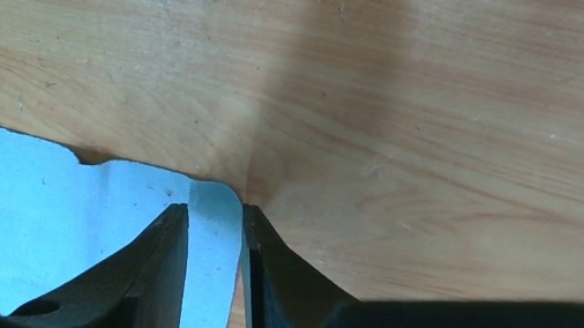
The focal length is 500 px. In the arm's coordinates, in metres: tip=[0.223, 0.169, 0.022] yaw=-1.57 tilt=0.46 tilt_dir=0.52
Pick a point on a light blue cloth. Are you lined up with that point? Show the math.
Light blue cloth: pixel (8, 216)
Going straight down, the gripper lands at: (219, 204)
Gap right in the picture ≈ -0.080 m
Gap up in the picture ≈ -0.018 m
Picture right, in the arm's axes = (cos(yaw), sin(yaw)) = (cos(-1.57), sin(-1.57)) = (0.001, -1.000)
Picture up, in the arm's axes = (-sin(yaw), cos(yaw)) = (1.000, 0.001)
Move = gap right * picture right + gap up * picture up = -0.080 * (0.001, -1.000) + (-0.018) * (1.000, 0.001) = (-0.018, 0.080) m
Goal = tip + move = (0.223, 0.169) + (-0.018, 0.080) = (0.205, 0.249) m
Distance to move = sqrt((-0.018)^2 + 0.080^2) = 0.082 m
Lined up (within 0.02 m)? 0.082 >= 0.02, so no
